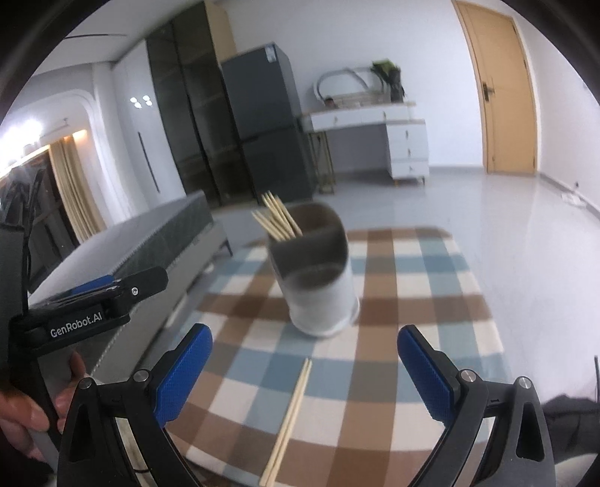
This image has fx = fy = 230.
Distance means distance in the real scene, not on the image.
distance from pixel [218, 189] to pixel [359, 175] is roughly 1.4 metres
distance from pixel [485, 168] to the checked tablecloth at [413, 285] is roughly 2.6 metres
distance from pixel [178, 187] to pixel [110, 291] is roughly 2.5 metres
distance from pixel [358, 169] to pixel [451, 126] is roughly 1.2 metres
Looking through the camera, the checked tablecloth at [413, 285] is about 0.4 metres away.
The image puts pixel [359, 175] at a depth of 2.2 metres.
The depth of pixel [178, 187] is 2.1 metres.
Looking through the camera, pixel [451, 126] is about 1.7 metres away.
